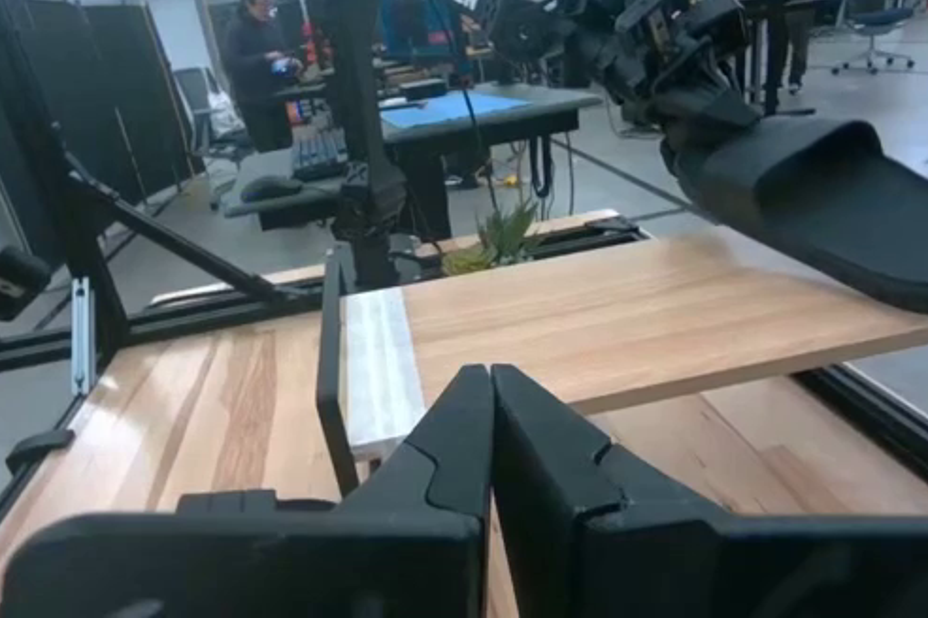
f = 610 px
Question: Please report the distance between the fingertips and the slide at <798, 183>. Report lengths in millimeters.
Answer: It's 410 mm.

